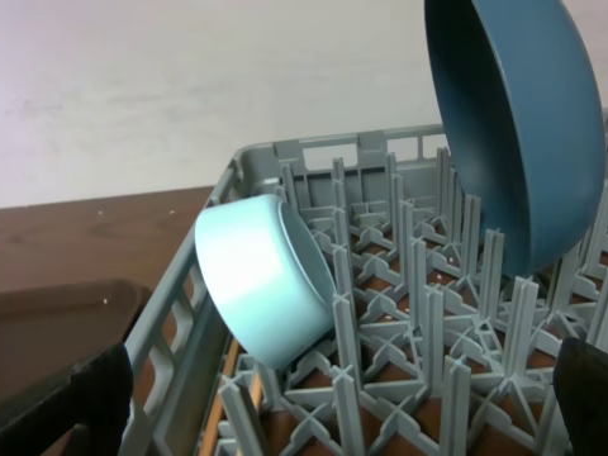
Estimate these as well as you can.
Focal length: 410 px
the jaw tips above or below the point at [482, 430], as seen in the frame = above
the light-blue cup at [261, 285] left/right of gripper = left
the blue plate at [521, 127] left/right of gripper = right
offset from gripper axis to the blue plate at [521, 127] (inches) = 2.9 right, 1.5 up
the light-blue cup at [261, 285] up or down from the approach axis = down
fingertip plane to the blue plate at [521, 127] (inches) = 4.1
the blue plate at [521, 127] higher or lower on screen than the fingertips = higher
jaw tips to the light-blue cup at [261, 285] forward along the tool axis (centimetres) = 11.9
